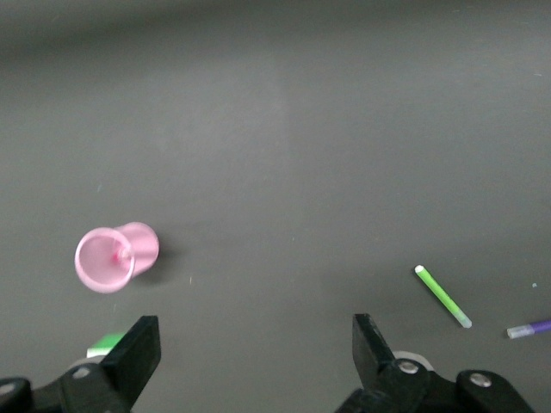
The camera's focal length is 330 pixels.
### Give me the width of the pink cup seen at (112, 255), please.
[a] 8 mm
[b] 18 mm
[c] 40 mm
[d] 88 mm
d

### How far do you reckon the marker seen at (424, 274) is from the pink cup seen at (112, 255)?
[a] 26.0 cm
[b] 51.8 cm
b

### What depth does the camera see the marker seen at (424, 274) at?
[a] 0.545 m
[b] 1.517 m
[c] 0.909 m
a

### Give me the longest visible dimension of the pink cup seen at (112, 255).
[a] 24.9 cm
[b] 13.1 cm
b

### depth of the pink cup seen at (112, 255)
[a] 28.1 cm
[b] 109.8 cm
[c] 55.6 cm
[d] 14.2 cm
c

